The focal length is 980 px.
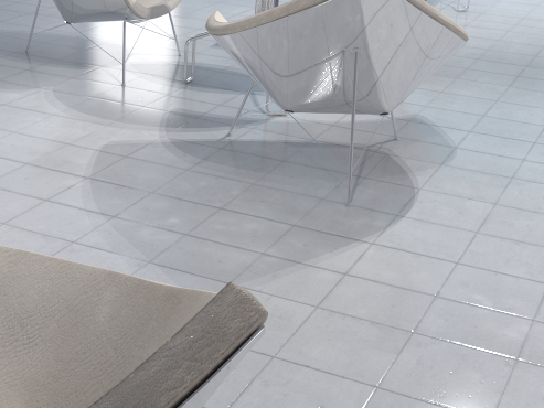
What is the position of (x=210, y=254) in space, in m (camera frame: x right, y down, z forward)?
(-0.18, 0.14, 2.80)

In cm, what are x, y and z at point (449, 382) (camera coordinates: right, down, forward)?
(40, 41, 226)

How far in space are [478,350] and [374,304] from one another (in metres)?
0.30

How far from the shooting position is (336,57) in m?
3.22

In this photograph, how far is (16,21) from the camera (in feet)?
18.0

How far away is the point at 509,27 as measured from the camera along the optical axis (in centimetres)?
615

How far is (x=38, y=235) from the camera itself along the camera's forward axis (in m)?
2.82

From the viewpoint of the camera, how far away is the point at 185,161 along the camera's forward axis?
11.5ft

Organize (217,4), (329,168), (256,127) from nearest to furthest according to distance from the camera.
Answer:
(329,168) < (256,127) < (217,4)

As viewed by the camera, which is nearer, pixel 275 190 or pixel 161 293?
pixel 161 293

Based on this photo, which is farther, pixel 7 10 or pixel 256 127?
pixel 7 10

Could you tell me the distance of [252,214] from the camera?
310 centimetres

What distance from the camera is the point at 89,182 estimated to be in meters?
3.25

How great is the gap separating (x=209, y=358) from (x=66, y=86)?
3577 mm

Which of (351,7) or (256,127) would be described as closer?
(351,7)

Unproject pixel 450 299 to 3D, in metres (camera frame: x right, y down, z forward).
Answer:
(0.47, 0.25, 2.66)

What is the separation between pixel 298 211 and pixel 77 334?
169 centimetres

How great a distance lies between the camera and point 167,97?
426 centimetres

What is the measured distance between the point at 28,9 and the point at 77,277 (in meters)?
4.59

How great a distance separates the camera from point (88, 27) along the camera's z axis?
5469mm

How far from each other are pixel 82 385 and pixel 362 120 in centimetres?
281

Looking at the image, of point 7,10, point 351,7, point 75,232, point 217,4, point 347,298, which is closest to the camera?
point 347,298

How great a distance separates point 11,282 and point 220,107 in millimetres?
2636
